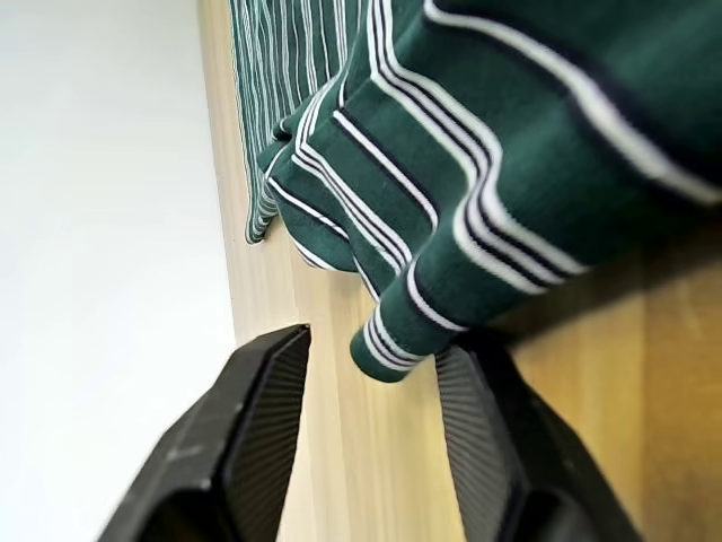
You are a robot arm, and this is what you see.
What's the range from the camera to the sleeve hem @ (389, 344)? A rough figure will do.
8 cm
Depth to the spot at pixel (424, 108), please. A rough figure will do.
8 cm
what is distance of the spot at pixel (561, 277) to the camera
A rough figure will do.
6 cm
